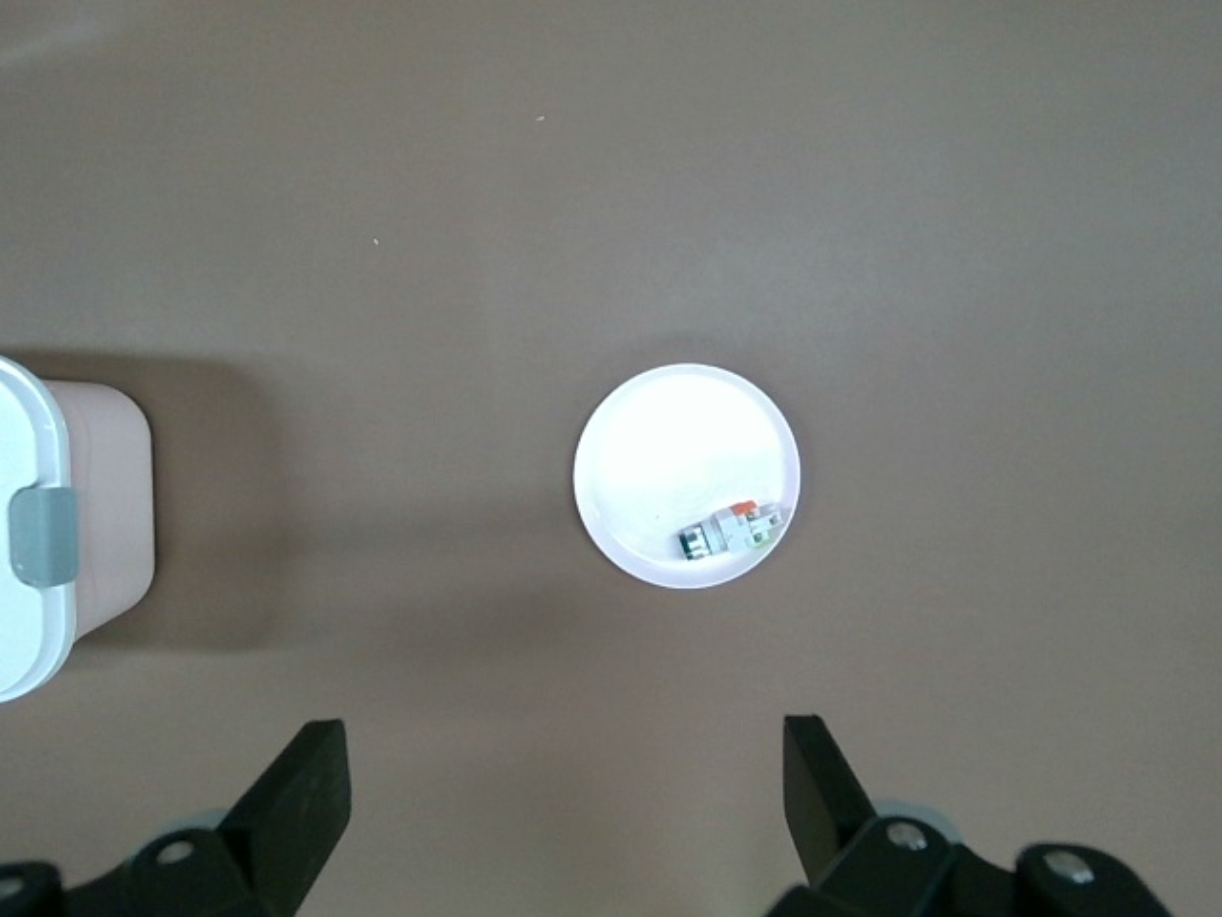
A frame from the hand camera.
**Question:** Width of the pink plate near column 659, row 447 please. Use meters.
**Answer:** 0.187

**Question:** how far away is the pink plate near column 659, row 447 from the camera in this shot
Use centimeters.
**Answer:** 61.6

